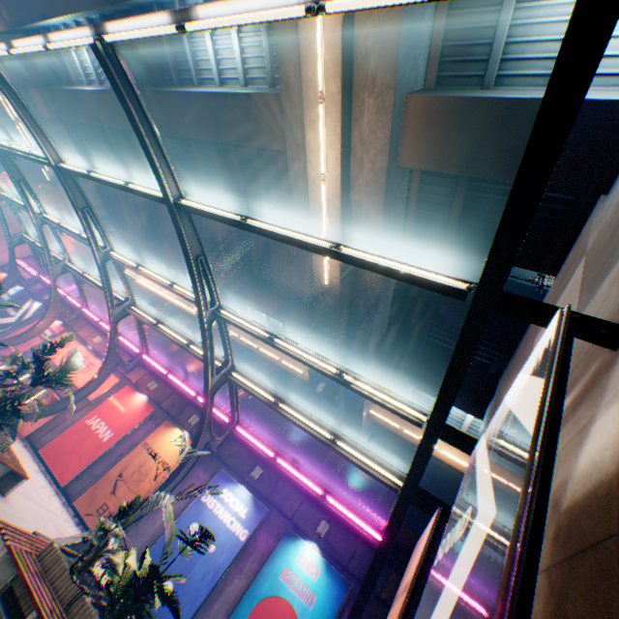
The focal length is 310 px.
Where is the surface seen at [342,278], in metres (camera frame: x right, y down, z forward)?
(1.50, -1.42, 13.94)

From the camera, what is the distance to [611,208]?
22.6 ft

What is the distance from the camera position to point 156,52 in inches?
661

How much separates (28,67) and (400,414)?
122 feet

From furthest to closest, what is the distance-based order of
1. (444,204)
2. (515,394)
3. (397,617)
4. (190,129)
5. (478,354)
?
1. (190,129)
2. (478,354)
3. (444,204)
4. (397,617)
5. (515,394)

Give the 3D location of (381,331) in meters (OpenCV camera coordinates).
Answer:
(3.94, 1.19, 16.91)

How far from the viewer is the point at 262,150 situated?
53.7 ft

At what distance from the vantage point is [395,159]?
1064 cm

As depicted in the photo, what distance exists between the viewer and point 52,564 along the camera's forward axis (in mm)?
5676

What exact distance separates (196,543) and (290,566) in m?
6.02

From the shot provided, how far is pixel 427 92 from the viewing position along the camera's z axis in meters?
9.82

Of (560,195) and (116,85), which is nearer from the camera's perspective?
(116,85)

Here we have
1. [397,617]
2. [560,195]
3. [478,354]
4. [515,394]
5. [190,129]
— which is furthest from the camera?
[190,129]

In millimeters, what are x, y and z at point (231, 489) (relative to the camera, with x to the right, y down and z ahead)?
(-3072, 7117, 12211)

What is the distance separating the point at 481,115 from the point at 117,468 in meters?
18.4

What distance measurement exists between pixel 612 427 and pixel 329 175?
10.4 metres

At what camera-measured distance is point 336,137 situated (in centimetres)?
1022

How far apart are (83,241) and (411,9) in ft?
50.7

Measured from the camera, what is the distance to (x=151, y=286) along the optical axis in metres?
33.7

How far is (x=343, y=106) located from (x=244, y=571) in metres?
15.5

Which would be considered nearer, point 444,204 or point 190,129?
point 444,204

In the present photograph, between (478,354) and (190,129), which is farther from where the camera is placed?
(190,129)

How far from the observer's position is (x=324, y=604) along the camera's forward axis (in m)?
9.55
